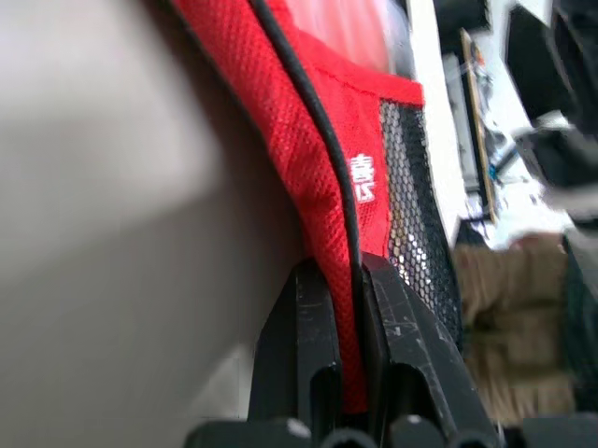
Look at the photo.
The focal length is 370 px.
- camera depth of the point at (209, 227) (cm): 8.6
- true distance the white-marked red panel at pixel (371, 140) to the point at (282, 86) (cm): 6.6
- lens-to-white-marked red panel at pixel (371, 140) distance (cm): 13.0
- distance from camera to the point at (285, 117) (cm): 7.2
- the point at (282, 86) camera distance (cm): 7.1
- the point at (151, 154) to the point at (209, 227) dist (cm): 2.1
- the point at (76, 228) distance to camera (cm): 6.7
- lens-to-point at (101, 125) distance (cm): 7.2
